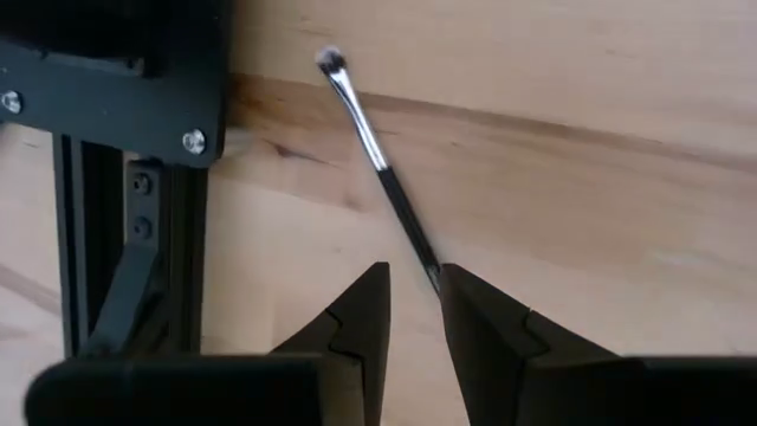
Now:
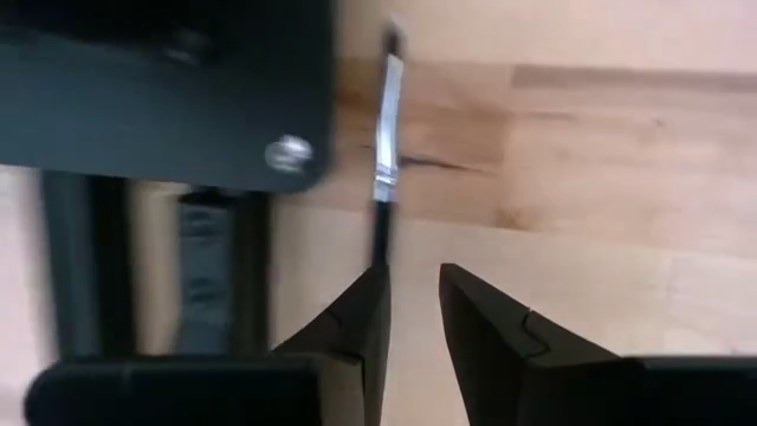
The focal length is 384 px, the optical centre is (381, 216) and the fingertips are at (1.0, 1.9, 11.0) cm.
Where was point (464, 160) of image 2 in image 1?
[326, 157]
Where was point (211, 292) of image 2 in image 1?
[147, 227]
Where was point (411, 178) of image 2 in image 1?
[291, 166]
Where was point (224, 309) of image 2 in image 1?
[156, 240]
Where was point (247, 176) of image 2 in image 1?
[171, 153]
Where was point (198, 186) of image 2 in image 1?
[146, 158]
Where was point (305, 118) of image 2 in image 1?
[208, 118]
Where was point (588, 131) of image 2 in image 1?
[408, 145]
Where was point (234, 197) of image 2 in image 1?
[167, 168]
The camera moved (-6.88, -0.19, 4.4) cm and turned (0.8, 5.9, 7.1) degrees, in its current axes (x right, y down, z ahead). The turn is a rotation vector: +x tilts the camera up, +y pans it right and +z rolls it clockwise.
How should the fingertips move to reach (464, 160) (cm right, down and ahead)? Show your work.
In image 1: (326, 157)
Lens distortion: small
Without the rotation = (326, 157) rotated by (-0.8, -5.9, -7.1) degrees = (278, 171)
Parallax in x = 278 - 464 = -186 px
Pixels from centre = 278 - 381 = -103 px
Depth = (focal length * move right - pixels from centre * move ahead) / parallax = (384 * (-6.88) - (-103) * 4.4) / (-186) = (-2641.92 - (-453.2)) / (-186) = -2188.72 / (-186) = 11.8 cm
Right of the camera = (x - centre x) * depth / focal length = (464 - 381) * 11.8 / 384 = 2.6 cm
Down from the camera = (y - centre y) * depth / focal length = (160 - 216) * 11.8 / 384 = -1.7 cm
Offset = (right, down, depth) - fingertips = (2.6, -1.7, 11.8) - (1.0, 1.9, 11.0) = (1.6, -3.6, 0.8) cm
Between the fingers? no
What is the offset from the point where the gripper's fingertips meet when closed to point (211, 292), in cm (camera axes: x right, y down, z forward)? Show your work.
In image 1: (147, 227)
Lens distortion: small
Without the rotation = (147, 227) rotated by (-0.8, -5.9, -7.1) degrees = (93, 267)
Parallax in x = 93 - 211 = -118 px
Pixels from centre = 93 - 381 = -288 px
Depth = (focal length * move right - pixels from centre * move ahead) / parallax = (384 * (-6.88) - (-288) * 4.4) / (-118) = (-2641.92 - (-1267.2)) / (-118) = -1374.72 / (-118) = 11.7 cm
Right of the camera = (x - centre x) * depth / focal length = (211 - 381) * 11.7 / 384 = -5.2 cm
Down from the camera = (y - centre y) * depth / focal length = (292 - 216) * 11.7 / 384 = 2.3 cm
Offset = (right, down, depth) - fingertips = (-5.2, 2.3, 11.7) - (1.0, 1.9, 11.0) = (-6.2, 0.4, 0.7) cm
Between the fingers? no
